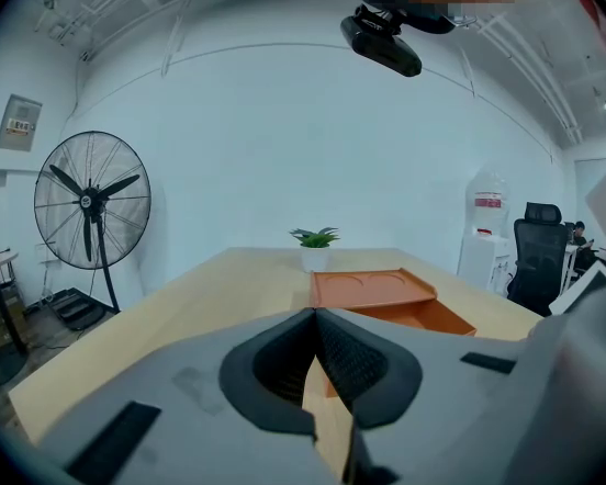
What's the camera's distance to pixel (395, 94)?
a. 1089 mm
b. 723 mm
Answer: b. 723 mm
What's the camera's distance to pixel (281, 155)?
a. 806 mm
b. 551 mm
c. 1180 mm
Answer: a. 806 mm
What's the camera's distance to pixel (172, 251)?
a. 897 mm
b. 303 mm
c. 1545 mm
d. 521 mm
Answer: a. 897 mm
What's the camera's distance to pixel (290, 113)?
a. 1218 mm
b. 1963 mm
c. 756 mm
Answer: c. 756 mm
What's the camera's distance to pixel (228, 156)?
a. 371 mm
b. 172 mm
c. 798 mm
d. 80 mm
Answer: c. 798 mm
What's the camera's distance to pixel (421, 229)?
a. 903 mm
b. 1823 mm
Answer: a. 903 mm
